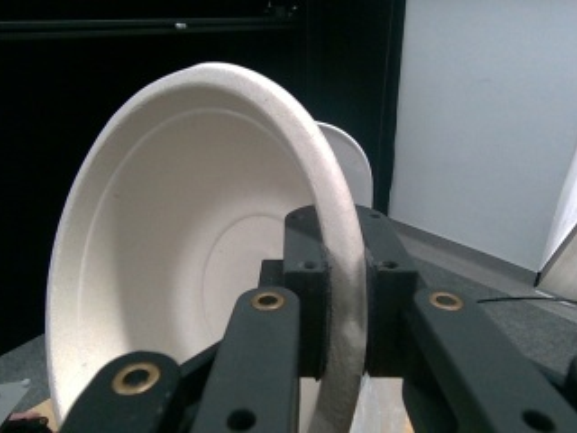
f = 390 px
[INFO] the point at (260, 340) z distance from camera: 2.4 inches
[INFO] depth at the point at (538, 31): 53.8 inches
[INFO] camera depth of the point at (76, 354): 7.0 inches
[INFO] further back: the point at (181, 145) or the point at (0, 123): the point at (0, 123)
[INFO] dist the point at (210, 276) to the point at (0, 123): 42.4 inches
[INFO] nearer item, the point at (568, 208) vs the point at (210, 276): the point at (210, 276)
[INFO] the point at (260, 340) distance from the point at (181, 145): 5.3 inches
